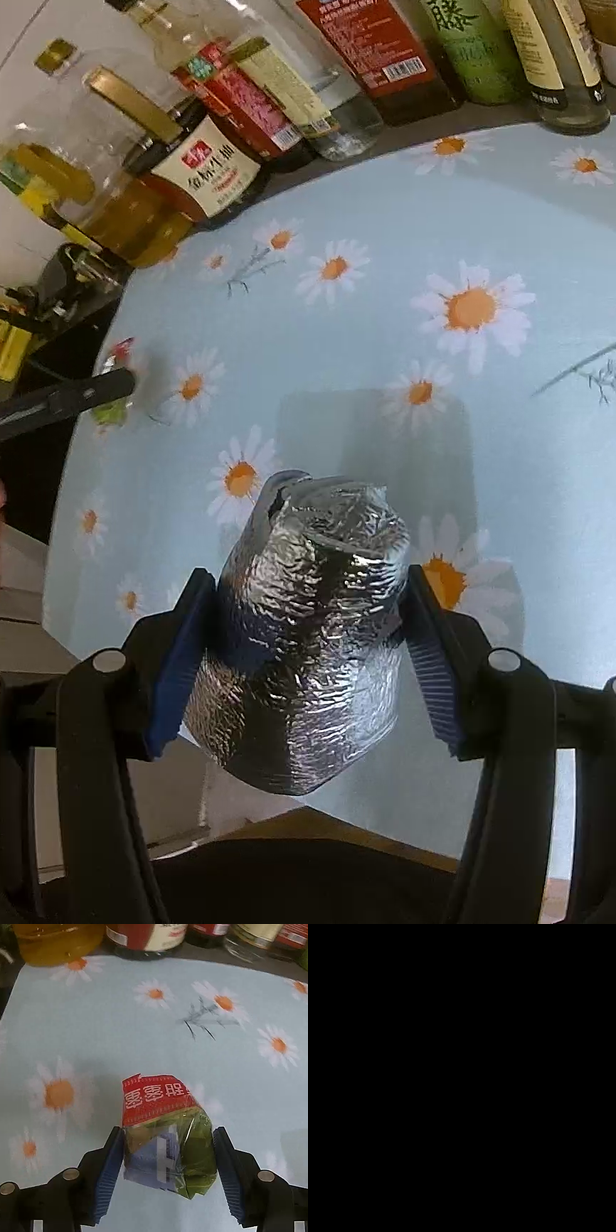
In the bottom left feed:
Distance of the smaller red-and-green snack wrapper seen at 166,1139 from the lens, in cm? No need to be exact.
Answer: 11
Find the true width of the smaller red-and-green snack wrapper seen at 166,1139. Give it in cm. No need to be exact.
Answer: 5
